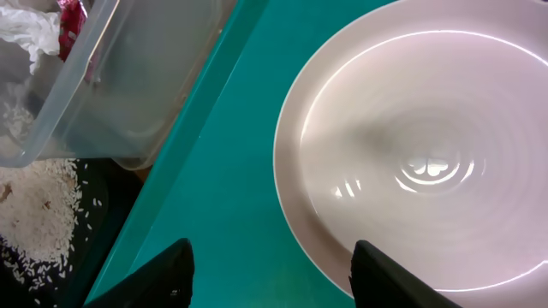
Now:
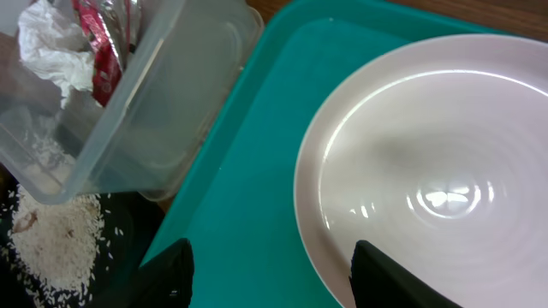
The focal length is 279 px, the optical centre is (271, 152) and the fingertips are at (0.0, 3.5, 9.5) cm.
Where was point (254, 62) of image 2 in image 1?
[233, 25]
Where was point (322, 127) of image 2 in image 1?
[301, 103]
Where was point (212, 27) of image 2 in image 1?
out of view
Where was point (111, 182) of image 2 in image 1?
[80, 147]
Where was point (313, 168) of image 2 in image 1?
[292, 151]
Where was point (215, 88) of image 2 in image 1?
[192, 52]
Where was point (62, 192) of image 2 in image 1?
[21, 154]
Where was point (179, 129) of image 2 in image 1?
[155, 95]
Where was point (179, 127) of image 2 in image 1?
[155, 93]
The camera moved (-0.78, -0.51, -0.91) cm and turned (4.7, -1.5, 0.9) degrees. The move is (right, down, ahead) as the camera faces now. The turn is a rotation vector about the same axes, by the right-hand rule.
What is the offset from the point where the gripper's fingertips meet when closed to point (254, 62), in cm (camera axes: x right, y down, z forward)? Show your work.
In image 1: (233, 25)
Lens distortion: small, but the parallax is too slight for a reliable depth
Depth by eye ≈ 22.1 cm
Right of the camera = (x - centre x) * depth / focal length = (254 - 271) * 22.1 / 279 = -1.3 cm
Down from the camera = (y - centre y) * depth / focal length = (62 - 152) * 22.1 / 279 = -7.1 cm
From the fingertips = (right, down, depth) - fingertips = (-1.3, -7.1, 22.1) - (0.0, 3.5, 9.5) = (-1.3, -10.6, 12.6) cm
Between the fingers? no
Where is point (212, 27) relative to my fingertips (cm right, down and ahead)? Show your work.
In image 1: out of view, so can't triangulate
Depth by eye ≈ 19.3 cm
Right of the camera = (x - centre x) * depth / focal length = (212 - 271) * 19.3 / 279 = -4.1 cm
Down from the camera = (y - centre y) * depth / focal length = (27 - 152) * 19.3 / 279 = -8.6 cm
From the fingertips = (right, down, depth) - fingertips = (-4.1, -8.6, 19.3) - (0.0, 3.5, 9.5) = (-4.1, -12.1, 9.8) cm
Between the fingers? no
